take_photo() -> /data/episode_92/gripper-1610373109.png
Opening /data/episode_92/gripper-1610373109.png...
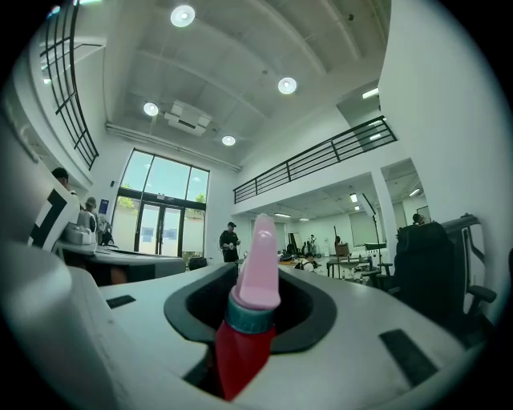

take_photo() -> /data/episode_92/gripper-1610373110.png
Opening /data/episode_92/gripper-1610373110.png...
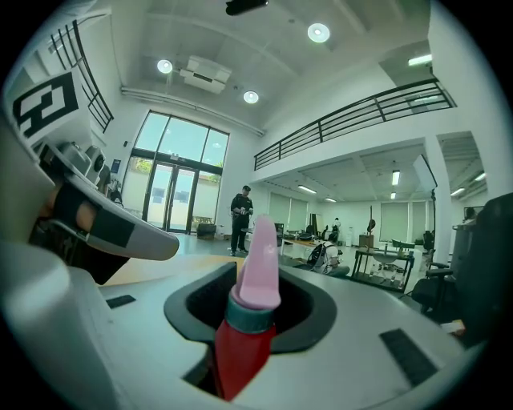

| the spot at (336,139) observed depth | 2.00m |
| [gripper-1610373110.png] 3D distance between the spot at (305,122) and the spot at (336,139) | 1.42m |
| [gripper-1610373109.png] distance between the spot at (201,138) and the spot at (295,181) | 4.39m |
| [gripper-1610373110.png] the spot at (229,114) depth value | 3.98m |
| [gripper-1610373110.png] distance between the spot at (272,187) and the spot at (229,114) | 3.52m |
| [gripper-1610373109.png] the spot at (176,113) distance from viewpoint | 3.01m |
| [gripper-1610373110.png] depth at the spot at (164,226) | 3.40m |
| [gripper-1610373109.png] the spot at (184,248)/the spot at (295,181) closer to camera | The spot at (295,181) |
